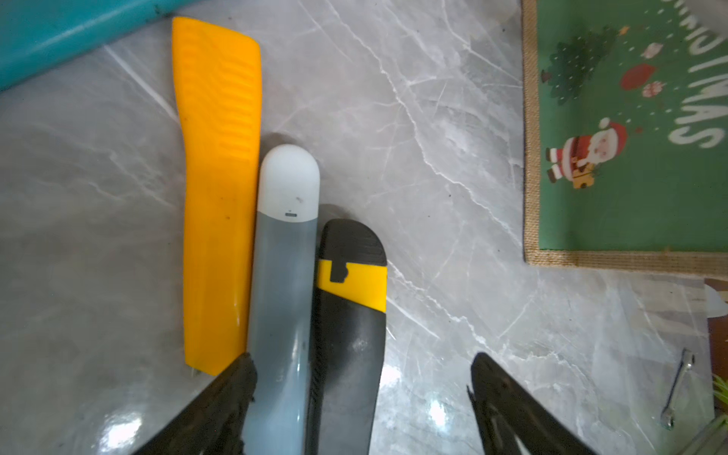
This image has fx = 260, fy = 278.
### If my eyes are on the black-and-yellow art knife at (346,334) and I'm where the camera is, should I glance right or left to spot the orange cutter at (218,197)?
Left.

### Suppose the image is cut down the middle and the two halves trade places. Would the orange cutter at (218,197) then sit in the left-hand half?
No.

